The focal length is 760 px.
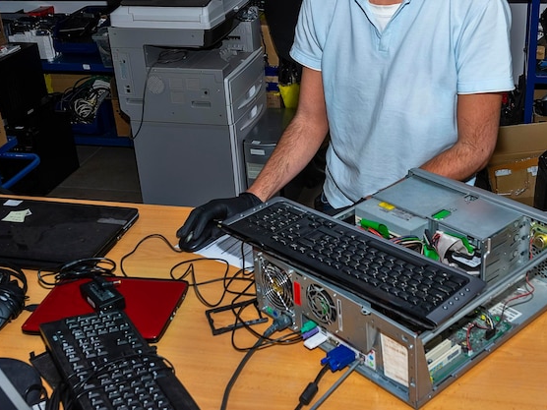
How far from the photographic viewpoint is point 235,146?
3142 mm

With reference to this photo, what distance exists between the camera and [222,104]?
3.02 meters

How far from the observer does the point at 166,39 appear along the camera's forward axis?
2.96m

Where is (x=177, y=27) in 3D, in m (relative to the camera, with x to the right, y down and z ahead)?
(-0.37, -0.69, 2.93)

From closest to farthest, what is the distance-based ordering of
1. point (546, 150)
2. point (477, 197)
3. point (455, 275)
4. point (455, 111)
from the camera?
point (455, 275) → point (477, 197) → point (455, 111) → point (546, 150)

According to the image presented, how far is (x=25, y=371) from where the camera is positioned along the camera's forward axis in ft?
3.92

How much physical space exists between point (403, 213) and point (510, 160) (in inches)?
78.5

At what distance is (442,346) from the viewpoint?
3.56ft

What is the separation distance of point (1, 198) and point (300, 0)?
1622mm

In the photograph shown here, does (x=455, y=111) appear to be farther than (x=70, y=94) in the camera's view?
No

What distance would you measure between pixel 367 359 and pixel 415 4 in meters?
0.81

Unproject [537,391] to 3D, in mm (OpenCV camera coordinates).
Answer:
(378, 268, 1087)

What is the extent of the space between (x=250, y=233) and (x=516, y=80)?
2485 mm

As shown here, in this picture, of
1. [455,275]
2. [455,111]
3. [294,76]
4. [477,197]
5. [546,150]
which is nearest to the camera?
[455,275]

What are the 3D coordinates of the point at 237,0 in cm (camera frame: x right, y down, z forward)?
(-15, -85, 316)

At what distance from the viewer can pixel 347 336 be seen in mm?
1121

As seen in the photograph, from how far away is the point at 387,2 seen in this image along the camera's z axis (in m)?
1.62

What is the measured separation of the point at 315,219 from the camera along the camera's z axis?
124 centimetres

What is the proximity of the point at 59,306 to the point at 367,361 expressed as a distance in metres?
0.58

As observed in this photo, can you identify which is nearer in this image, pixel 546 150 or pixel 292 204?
pixel 292 204

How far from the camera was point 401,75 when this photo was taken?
63.8 inches

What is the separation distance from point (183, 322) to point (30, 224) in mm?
496

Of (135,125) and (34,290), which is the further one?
(135,125)
